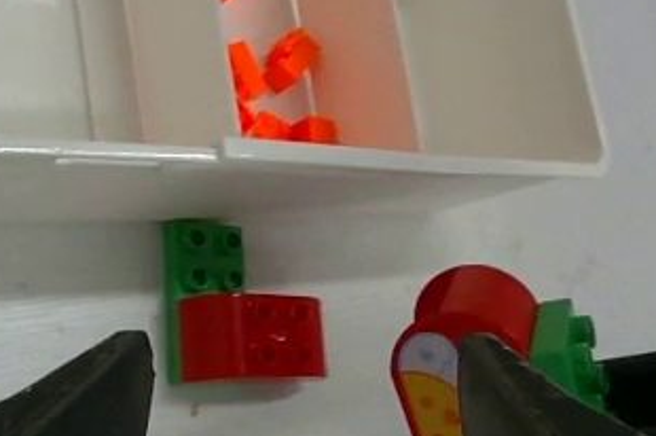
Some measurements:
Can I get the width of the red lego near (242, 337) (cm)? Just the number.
3
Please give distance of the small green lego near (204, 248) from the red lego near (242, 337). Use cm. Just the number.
4
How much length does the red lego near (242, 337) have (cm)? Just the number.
6
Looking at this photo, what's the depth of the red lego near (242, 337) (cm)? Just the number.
30
